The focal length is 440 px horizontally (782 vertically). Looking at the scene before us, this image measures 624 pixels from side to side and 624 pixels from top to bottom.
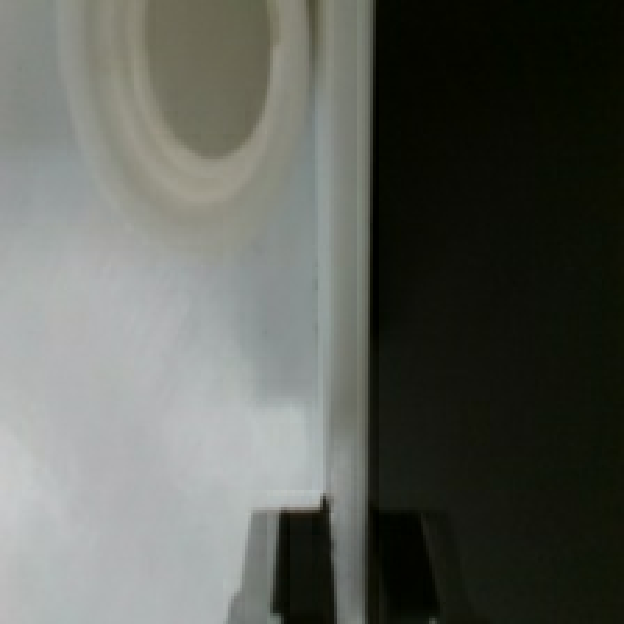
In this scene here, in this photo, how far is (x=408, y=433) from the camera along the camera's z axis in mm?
129

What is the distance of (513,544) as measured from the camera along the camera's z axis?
0.458 ft

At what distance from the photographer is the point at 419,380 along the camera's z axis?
0.126 m

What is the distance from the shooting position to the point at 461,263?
120mm

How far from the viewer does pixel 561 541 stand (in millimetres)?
141

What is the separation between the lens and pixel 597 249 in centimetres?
12.2
